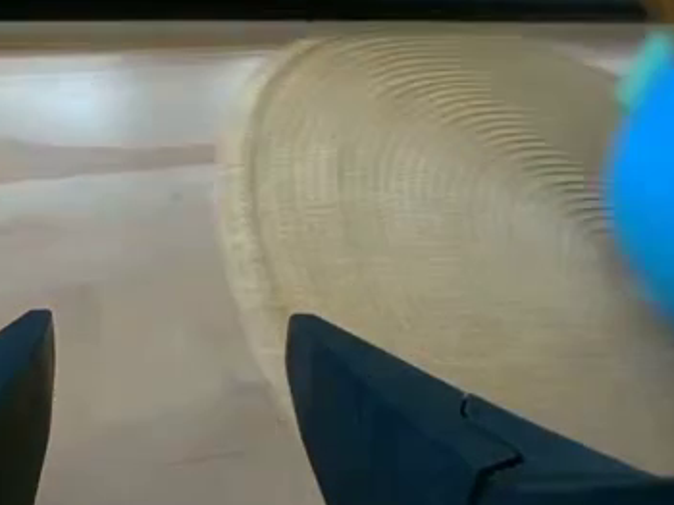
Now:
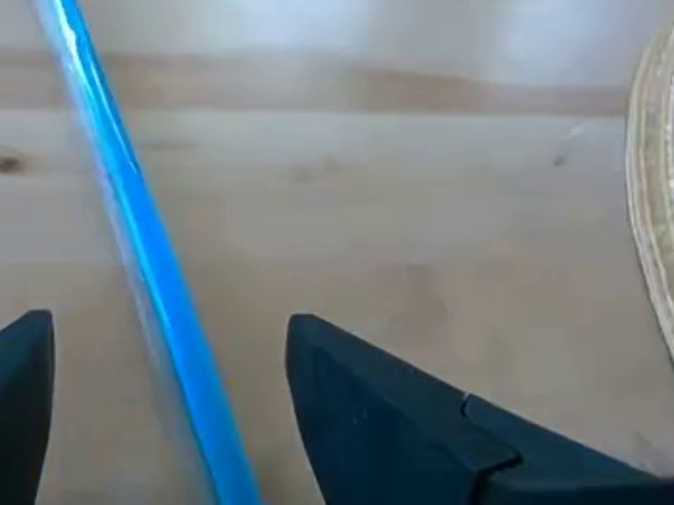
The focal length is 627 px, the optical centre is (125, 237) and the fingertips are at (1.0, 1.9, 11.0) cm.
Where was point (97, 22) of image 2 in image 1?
out of view
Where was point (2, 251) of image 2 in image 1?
out of view
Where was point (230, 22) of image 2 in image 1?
out of view
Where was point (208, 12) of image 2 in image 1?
out of view
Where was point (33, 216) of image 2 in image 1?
out of view
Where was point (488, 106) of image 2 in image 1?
[125, 166]
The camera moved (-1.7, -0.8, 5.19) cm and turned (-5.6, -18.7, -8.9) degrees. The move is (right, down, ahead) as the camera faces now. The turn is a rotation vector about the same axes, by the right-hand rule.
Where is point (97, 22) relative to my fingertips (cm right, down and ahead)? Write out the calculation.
In image 1: out of view, so can't triangulate
Depth ≈ 17.0 cm
Right of the camera = (x - centre x) × depth / focal length = (97 - 125) × 17.0 / 627 = -0.8 cm
Down from the camera = (y - centre y) × depth / focal length = (22 - 237) × 17.0 / 627 = -5.8 cm
From the fingertips = (right, down, depth) - fingertips = (-0.8, -5.8, 17.0) - (1.0, 1.9, 11.0) = (-1.8, -7.7, 6.0) cm
Between the fingers? no
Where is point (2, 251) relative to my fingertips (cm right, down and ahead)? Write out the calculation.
In image 1: out of view, so can't triangulate
Depth ≈ 13.3 cm
Right of the camera = (x - centre x) × depth / focal length = (2 - 125) × 13.3 / 627 = -2.6 cm
Down from the camera = (y - centre y) × depth / focal length = (251 - 237) × 13.3 / 627 = 0.3 cm
From the fingertips = (right, down, depth) - fingertips = (-2.6, 0.3, 13.3) - (1.0, 1.9, 11.0) = (-3.6, -1.6, 2.3) cm
Between the fingers? no
